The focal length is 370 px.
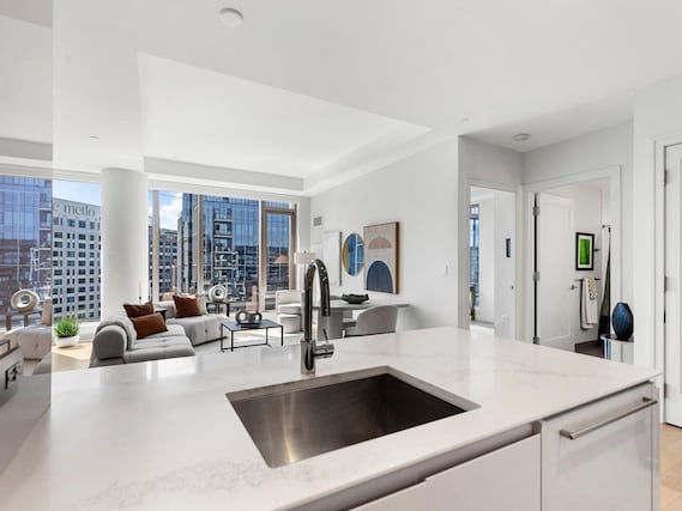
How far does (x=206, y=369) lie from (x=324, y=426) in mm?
428

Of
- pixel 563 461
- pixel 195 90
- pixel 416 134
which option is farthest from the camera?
pixel 416 134

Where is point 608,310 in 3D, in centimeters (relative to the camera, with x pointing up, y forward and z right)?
(-75, 506, 366)

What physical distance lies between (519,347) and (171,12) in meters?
2.35

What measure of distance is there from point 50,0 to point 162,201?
20.7 feet

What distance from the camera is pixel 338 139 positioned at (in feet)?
16.3

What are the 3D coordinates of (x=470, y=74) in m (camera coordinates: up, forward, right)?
(1.28, 2.63, 0.92)

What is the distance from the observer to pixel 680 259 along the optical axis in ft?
8.68

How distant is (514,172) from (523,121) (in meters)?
0.99

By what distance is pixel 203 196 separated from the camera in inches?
282

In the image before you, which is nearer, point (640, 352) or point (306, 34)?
point (306, 34)

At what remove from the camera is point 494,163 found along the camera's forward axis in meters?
4.20

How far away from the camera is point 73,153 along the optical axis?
15.3 feet

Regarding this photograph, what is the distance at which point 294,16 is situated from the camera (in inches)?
79.2

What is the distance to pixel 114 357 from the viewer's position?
321cm

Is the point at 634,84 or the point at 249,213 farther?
the point at 249,213

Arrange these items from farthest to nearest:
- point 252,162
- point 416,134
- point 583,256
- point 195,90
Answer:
point 252,162
point 583,256
point 416,134
point 195,90

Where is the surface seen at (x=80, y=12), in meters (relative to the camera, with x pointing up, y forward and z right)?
(1.28, 2.00, -1.36)

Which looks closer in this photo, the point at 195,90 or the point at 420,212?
the point at 195,90

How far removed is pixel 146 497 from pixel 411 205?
4.31 meters

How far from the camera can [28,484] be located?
0.65 metres

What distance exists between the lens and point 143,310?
4.58 m

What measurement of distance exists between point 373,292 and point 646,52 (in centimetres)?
386
